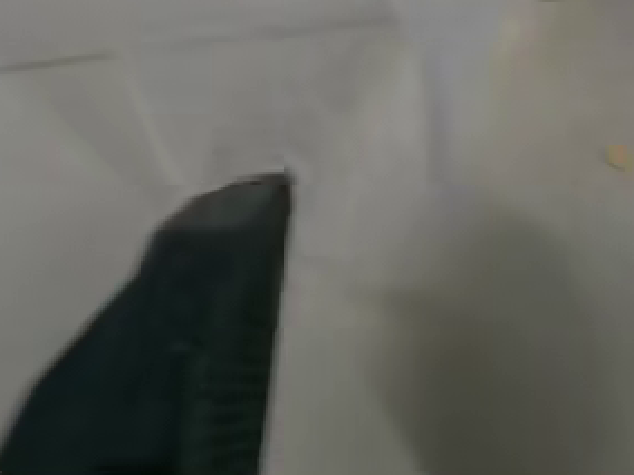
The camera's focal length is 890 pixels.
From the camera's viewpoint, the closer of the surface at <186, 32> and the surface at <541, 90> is the surface at <541, 90>.
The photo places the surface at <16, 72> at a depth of 153 mm.
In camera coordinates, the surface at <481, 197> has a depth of 119 mm.
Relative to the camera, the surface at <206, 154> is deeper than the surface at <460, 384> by 30 mm.
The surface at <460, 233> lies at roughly 117 mm from the camera.
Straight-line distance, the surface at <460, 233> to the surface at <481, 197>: 6 mm.
